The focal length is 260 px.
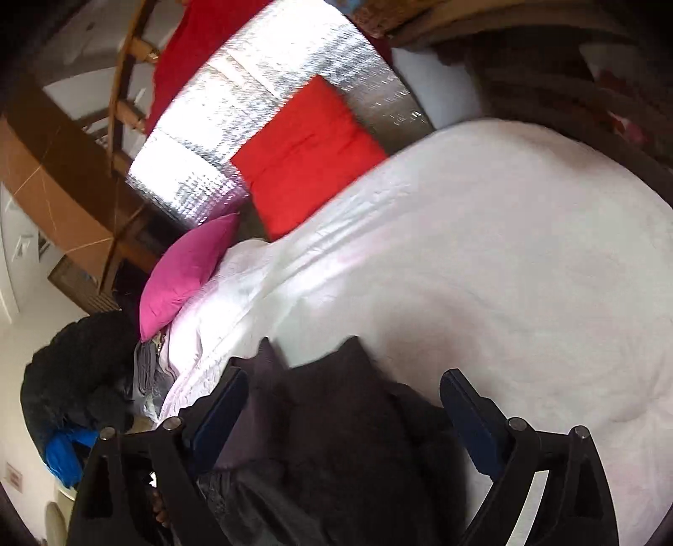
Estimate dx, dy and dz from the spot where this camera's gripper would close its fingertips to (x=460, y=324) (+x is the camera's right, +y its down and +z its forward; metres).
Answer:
(0.105, -0.011, 0.080)

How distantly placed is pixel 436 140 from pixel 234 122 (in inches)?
24.27

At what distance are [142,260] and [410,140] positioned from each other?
1.047 m

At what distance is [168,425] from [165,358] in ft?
2.619

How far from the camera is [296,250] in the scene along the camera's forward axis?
1.646 ft

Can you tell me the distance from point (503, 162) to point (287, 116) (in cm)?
60.5

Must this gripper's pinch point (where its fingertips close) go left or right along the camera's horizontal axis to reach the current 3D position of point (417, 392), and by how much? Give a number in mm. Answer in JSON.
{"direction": "right", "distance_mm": 64}

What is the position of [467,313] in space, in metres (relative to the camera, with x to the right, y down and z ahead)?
(0.114, 0.016, 0.210)

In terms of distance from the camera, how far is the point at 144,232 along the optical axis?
79.3 centimetres

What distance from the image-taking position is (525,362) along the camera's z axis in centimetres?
15.5

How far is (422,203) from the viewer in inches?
13.29

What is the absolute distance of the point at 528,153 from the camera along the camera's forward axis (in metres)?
0.249

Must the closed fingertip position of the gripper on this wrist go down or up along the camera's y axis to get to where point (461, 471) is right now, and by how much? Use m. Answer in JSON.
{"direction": "down", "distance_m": 0.088}

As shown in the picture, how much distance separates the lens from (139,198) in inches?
30.24

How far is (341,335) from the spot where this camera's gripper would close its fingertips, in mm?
167

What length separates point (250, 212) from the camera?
2.818ft

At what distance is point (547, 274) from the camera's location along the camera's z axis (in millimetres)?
173

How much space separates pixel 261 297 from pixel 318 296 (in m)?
0.170

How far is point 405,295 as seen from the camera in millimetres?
267

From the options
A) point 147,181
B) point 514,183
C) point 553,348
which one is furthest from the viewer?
point 147,181

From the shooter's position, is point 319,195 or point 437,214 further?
point 319,195

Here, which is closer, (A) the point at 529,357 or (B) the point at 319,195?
(A) the point at 529,357

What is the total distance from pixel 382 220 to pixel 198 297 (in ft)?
1.667

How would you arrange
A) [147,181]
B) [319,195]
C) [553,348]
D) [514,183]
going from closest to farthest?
[553,348] → [514,183] → [319,195] → [147,181]

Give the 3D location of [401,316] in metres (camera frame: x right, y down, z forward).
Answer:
(0.062, 0.021, 0.256)

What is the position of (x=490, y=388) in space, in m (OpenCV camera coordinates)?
(0.115, 0.072, 0.166)

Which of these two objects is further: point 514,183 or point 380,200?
point 380,200
